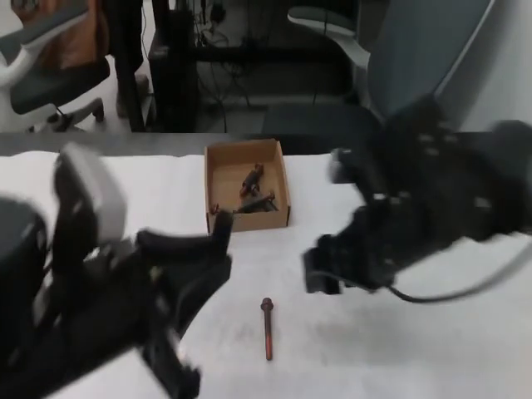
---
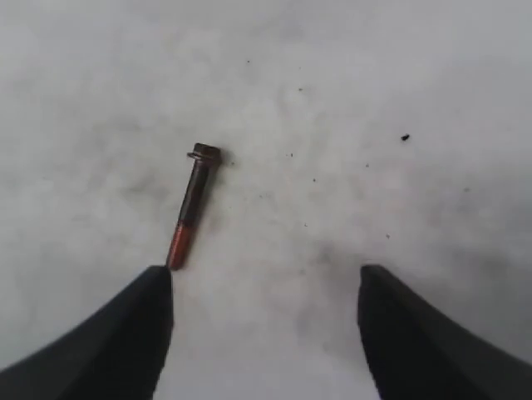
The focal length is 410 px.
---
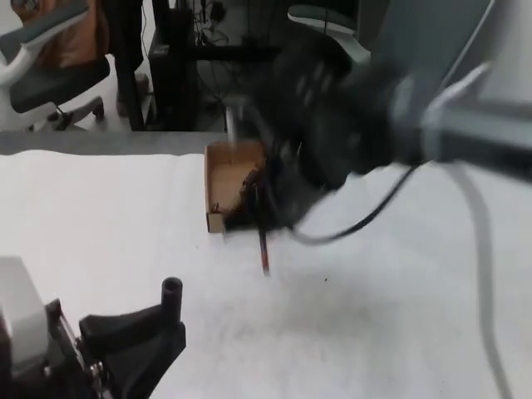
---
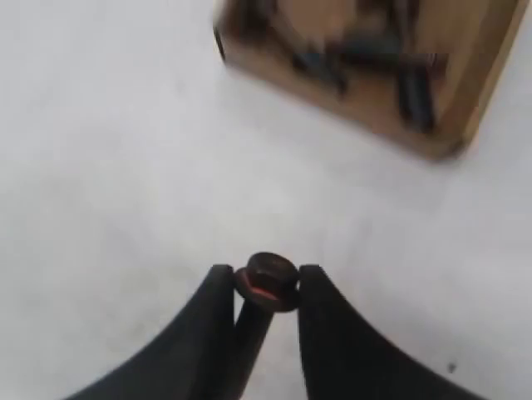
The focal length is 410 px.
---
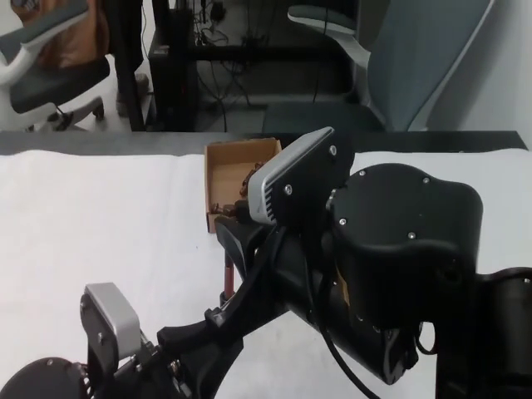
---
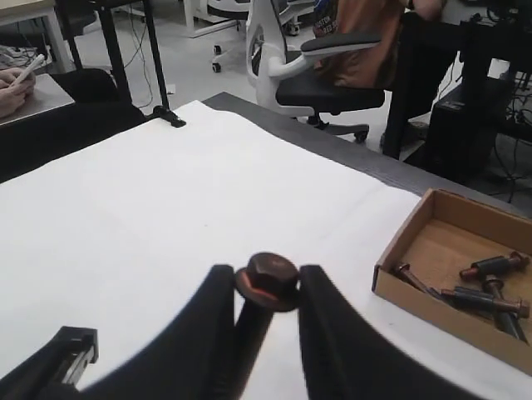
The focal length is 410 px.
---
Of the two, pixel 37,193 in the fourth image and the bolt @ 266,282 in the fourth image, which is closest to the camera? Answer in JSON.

{"result": "bolt @ 266,282 in the fourth image"}

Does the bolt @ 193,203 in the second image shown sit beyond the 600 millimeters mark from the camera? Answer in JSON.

{"result": false}

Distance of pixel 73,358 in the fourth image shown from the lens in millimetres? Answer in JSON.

{"result_mm": 239}

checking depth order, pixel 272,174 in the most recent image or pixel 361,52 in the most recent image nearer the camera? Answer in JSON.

{"result": "pixel 272,174 in the most recent image"}

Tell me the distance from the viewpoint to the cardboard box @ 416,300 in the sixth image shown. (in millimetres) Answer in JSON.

{"result_mm": 384}

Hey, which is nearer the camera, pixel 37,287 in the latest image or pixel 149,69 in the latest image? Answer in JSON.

{"result": "pixel 37,287 in the latest image"}

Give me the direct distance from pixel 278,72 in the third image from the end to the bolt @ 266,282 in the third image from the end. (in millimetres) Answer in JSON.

{"result_mm": 158}

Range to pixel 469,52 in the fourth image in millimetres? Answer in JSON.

{"result_mm": 253}

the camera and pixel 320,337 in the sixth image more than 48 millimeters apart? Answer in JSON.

{"result": true}

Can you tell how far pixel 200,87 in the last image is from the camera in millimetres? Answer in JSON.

{"result_mm": 2694}

